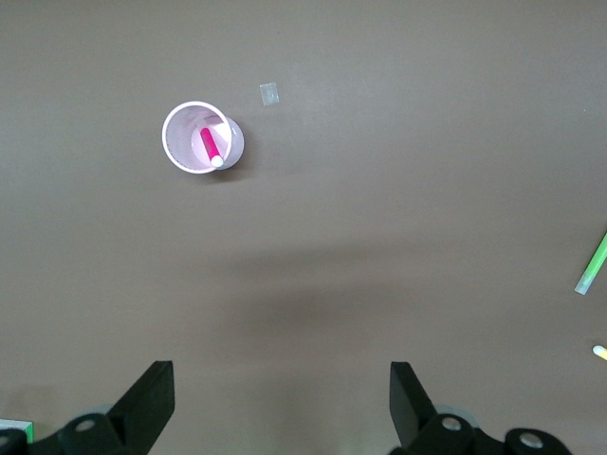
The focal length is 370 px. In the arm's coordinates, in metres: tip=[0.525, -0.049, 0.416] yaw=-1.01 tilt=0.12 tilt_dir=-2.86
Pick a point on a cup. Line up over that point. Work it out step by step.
Cup: at (186, 120)
Spot straight below the gripper: (308, 217)
Error right in the image ≈ -0.168 m
Error up in the image ≈ 0.147 m
Image right, in the arm's axes = (cos(yaw), sin(yaw)) = (cos(-1.01), sin(-1.01)) = (0.532, -0.847)
Image up, in the arm's axes = (-sin(yaw), cos(yaw)) = (0.847, 0.532)
Move = error right × image right + error up × image up = -0.168 × (0.532, -0.847) + 0.147 × (0.847, 0.532) = (0.035, 0.221) m
Target = tip + move = (0.525, -0.049) + (0.035, 0.221) = (0.560, 0.172) m
Distance to move = √(0.035² + 0.221²) = 0.224 m
Already lined up (within 0.02 m)? 0.224 ≥ 0.02, so no
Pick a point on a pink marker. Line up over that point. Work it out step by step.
Pink marker: at (215, 158)
Spot straight below the gripper: (308, 217)
Error right in the image ≈ -0.110 m
Error up in the image ≈ 0.093 m
Image right, in the arm's axes = (cos(yaw), sin(yaw)) = (cos(-1.01), sin(-1.01)) = (0.532, -0.847)
Image up, in the arm's axes = (-sin(yaw), cos(yaw)) = (0.847, 0.532)
Move = error right × image right + error up × image up = -0.110 × (0.532, -0.847) + 0.093 × (0.847, 0.532) = (0.020, 0.143) m
Target = tip + move = (0.525, -0.049) + (0.020, 0.143) = (0.545, 0.094) m
Distance to move = √(0.020² + 0.143²) = 0.144 m
Already lined up (within 0.02 m)? 0.144 ≥ 0.02, so no
